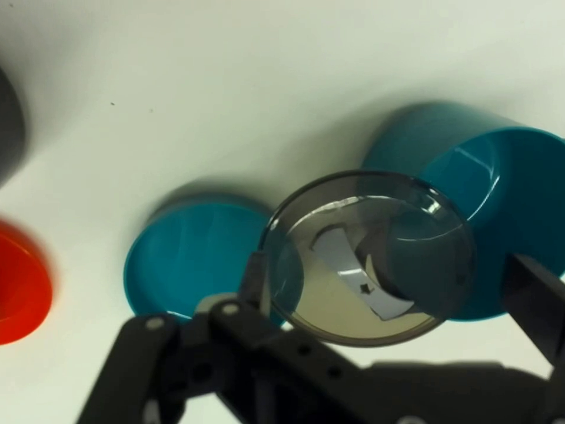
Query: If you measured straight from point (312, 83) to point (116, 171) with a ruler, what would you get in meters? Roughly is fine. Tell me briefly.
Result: Close to 0.13m.
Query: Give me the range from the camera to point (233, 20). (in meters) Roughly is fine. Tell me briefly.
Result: Maybe 0.24m.
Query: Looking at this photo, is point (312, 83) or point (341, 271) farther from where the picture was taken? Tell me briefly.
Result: That would be point (312, 83).
